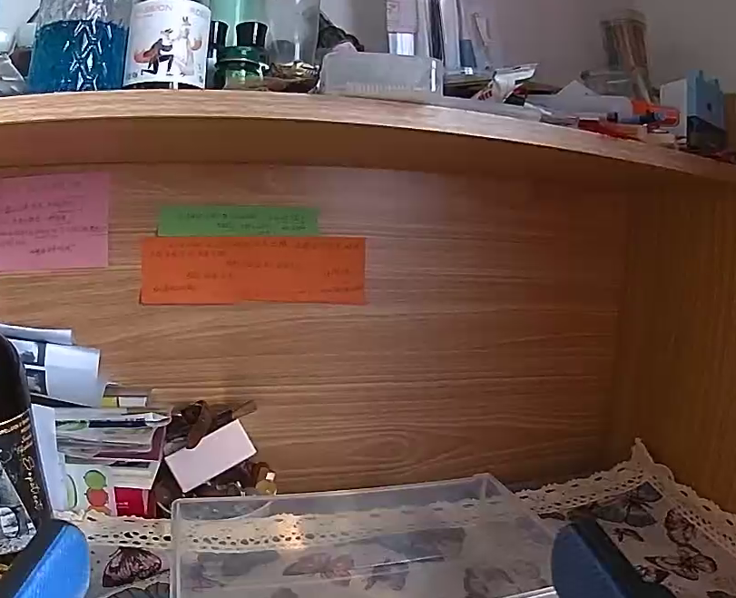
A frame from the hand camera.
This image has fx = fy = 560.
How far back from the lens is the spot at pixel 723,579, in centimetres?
37.7 cm.
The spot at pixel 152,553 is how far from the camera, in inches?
14.9 in.
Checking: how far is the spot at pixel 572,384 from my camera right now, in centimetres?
61.3 cm.
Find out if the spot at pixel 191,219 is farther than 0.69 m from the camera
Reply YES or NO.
NO.
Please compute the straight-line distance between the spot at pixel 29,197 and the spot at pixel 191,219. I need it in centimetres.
15.3 cm.
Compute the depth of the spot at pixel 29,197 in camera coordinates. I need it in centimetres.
42.6 cm.
